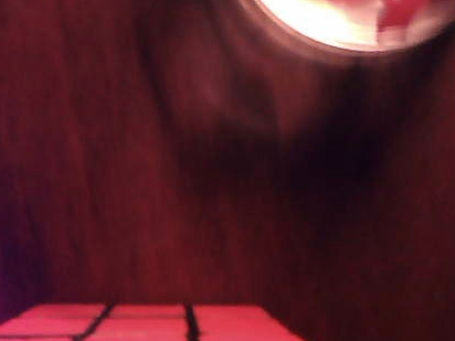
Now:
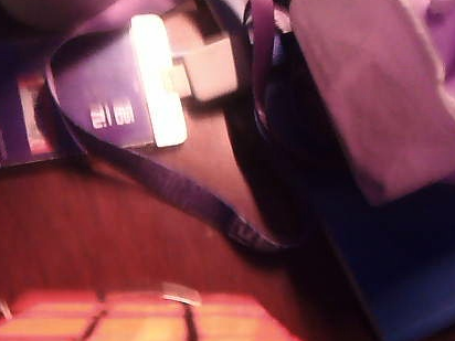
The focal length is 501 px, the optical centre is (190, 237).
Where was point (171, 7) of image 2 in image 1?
out of view
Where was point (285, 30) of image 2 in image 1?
out of view
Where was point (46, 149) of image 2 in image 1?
out of view
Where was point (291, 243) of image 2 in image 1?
out of view
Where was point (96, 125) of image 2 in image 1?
out of view
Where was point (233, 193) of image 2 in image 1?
out of view
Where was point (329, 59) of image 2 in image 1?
out of view
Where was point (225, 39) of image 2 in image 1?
out of view
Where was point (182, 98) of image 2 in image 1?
out of view
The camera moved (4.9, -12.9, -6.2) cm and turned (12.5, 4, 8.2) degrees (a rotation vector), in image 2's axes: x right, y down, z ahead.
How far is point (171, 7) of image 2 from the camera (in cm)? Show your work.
In image 1: out of view, so can't triangulate
Estimated depth ≈ 24.8 cm
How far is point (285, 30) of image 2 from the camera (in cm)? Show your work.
In image 1: out of view, so can't triangulate
Estimated depth ≈ 23.5 cm
